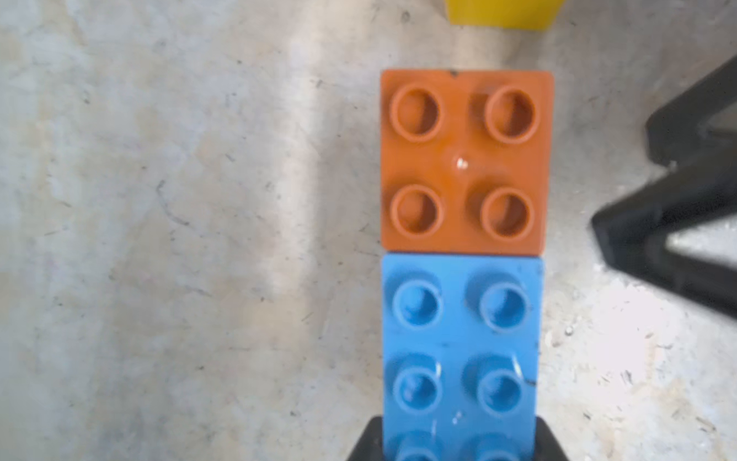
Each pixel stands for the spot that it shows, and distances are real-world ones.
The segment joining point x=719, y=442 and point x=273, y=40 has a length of 19.8 centimeters.
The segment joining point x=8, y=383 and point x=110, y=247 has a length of 6.9 centimeters.
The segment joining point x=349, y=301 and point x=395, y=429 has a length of 6.3 centimeters.
